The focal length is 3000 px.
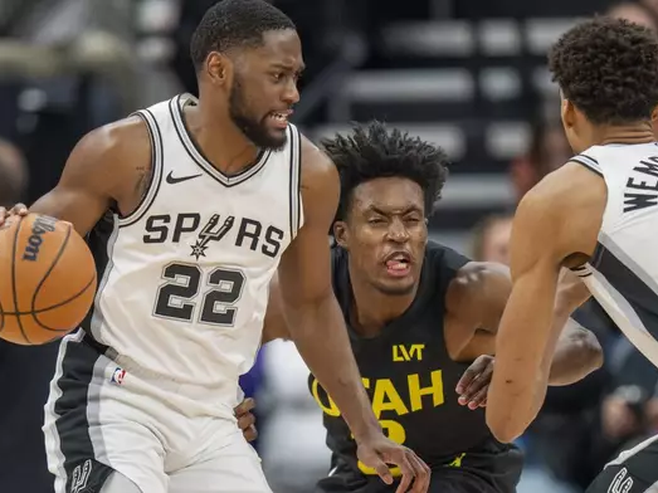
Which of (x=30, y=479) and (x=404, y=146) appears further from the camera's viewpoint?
(x=30, y=479)

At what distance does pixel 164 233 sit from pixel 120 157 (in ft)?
1.03

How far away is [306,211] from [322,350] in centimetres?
56

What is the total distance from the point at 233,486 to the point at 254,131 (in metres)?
1.20

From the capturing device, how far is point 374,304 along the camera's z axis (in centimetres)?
1154

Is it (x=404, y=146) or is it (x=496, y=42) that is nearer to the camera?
(x=404, y=146)

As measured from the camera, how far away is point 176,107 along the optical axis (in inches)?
413

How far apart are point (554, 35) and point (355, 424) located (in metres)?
11.6

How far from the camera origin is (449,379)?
37.5 ft

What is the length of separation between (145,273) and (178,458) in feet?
2.08

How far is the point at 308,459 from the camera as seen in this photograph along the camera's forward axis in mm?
19390

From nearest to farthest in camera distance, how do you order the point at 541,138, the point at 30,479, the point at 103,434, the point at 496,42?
the point at 103,434 < the point at 30,479 < the point at 541,138 < the point at 496,42

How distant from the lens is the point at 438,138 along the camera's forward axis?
2188cm

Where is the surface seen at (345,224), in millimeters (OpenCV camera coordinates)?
(63, -85, 11571)

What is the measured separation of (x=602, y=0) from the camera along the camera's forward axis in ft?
73.1

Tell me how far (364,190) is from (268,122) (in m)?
1.44

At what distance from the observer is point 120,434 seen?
9928 mm

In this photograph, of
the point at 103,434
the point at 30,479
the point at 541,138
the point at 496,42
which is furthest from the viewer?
the point at 496,42

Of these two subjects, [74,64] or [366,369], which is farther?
[74,64]

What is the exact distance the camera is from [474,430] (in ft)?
37.6

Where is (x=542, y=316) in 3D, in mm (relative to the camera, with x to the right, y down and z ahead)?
(664, 217, 9330)

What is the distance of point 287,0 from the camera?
21.3 m

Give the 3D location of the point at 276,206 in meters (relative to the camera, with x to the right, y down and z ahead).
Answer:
(-0.18, -0.14, 10.37)
